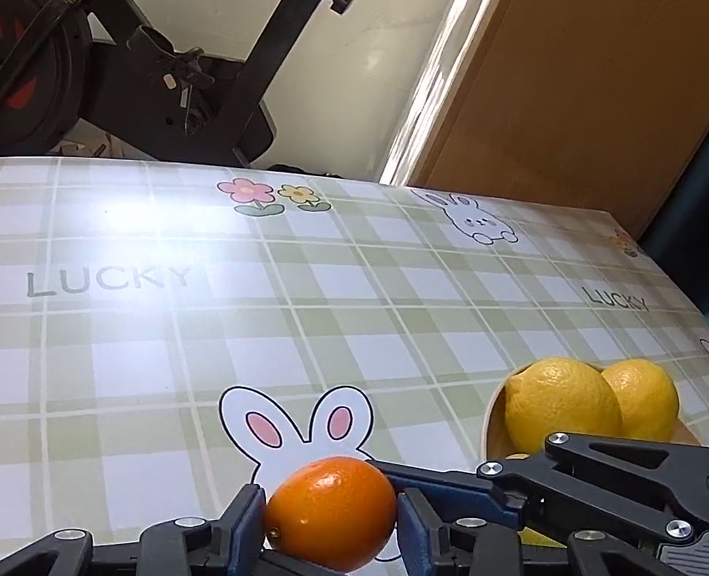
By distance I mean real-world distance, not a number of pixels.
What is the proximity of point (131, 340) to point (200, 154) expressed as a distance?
2.766 feet

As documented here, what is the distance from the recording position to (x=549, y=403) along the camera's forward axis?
0.233 meters

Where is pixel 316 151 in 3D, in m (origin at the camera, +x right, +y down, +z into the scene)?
(-0.087, -0.330, 1.290)

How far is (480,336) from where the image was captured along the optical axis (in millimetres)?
334

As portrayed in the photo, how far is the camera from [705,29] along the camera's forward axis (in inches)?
19.89

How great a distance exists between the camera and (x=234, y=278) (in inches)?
11.75

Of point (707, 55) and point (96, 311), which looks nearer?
point (96, 311)

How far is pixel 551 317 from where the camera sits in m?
0.385

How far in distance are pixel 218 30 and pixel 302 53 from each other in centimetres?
20.4

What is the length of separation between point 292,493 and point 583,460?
3.45 inches

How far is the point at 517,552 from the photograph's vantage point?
85 mm

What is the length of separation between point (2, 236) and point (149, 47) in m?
0.565

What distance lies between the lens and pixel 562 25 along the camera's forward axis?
0.542 m

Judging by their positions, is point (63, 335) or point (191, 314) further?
point (191, 314)

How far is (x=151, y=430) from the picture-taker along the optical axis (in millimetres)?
205

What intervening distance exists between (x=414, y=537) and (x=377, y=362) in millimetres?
172

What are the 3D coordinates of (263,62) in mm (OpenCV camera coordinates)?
(-154, -402, 901)

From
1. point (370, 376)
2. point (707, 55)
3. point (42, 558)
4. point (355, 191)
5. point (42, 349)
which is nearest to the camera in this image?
point (42, 558)

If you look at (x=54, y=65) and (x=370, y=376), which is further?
(x=54, y=65)

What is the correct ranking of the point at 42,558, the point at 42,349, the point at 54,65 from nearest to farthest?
1. the point at 42,558
2. the point at 42,349
3. the point at 54,65

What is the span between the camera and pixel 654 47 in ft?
1.752

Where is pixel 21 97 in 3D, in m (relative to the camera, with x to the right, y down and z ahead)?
(-0.658, -0.413, 0.915)

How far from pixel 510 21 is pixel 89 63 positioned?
79.2 centimetres
